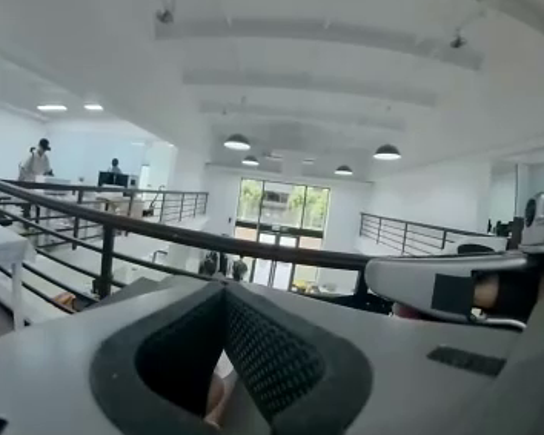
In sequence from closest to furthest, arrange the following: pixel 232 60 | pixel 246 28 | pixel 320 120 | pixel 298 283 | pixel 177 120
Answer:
pixel 246 28, pixel 232 60, pixel 177 120, pixel 320 120, pixel 298 283

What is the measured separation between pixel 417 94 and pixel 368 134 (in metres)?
2.114

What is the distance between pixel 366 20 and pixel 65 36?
3833 millimetres

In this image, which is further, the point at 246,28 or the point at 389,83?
the point at 389,83

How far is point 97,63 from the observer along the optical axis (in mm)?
1958

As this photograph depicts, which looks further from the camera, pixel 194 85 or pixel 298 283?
pixel 298 283

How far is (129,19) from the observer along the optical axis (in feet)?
6.955

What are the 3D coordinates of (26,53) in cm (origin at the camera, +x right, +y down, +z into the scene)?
(-220.5, -142.7, 101.3)

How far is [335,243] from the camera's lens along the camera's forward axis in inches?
329.38

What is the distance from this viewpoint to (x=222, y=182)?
7.884 m

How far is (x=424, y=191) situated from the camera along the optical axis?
5487mm

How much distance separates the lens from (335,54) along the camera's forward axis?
333.7 centimetres

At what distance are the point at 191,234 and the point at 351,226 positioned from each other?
25.667 feet

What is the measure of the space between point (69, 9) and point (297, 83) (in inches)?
162.64

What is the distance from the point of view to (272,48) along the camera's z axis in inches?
129.91

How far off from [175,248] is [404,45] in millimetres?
8233

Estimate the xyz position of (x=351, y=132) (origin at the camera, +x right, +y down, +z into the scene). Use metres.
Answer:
(2.351, -2.344, 6.399)

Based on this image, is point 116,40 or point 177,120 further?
point 177,120

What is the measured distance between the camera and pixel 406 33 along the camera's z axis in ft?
8.422

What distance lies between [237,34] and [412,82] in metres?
3.445

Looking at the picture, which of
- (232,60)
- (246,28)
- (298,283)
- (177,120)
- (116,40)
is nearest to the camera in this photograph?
(116,40)

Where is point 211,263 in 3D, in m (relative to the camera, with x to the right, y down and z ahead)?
(-2.152, 1.728, 8.318)

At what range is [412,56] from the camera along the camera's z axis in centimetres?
302.3
